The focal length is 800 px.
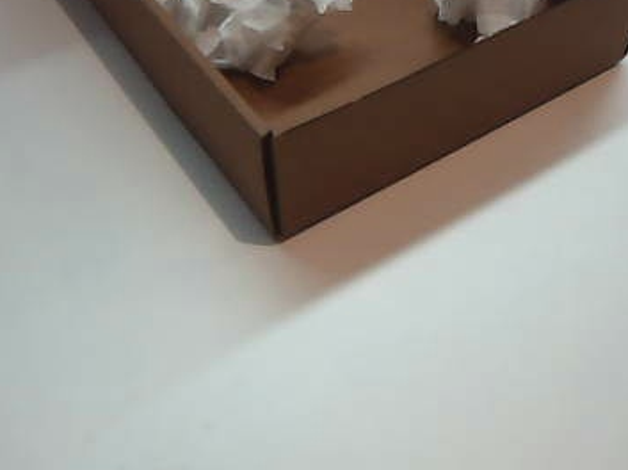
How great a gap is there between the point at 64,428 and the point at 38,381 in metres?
0.022

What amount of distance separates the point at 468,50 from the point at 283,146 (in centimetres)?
8.5

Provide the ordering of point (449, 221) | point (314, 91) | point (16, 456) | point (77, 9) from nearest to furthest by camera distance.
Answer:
point (16, 456) < point (449, 221) < point (314, 91) < point (77, 9)

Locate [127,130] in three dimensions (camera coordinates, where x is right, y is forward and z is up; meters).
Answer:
(-0.084, 0.374, 0.047)

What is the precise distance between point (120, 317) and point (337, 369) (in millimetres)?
86

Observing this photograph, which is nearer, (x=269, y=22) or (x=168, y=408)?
(x=168, y=408)

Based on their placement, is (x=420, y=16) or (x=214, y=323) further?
(x=420, y=16)

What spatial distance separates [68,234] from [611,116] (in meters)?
0.250

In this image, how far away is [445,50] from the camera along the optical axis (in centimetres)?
39.9

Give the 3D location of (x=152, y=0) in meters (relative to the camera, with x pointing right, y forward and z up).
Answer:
(-0.065, 0.334, 0.094)

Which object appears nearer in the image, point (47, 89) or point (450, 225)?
point (450, 225)

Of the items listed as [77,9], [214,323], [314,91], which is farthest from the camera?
[77,9]

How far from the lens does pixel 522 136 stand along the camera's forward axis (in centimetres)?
36.9

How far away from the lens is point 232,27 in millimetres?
368

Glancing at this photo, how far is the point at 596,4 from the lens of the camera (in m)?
0.345

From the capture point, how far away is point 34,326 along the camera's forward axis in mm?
314

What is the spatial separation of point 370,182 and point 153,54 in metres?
0.112

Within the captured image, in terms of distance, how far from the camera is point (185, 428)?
11.33 inches

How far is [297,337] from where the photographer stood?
30.8 centimetres

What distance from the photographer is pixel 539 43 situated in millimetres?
339

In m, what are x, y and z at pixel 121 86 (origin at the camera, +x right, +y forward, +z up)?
(-0.090, 0.390, 0.070)

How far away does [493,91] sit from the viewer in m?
0.345

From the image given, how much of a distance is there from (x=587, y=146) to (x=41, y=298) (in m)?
0.243
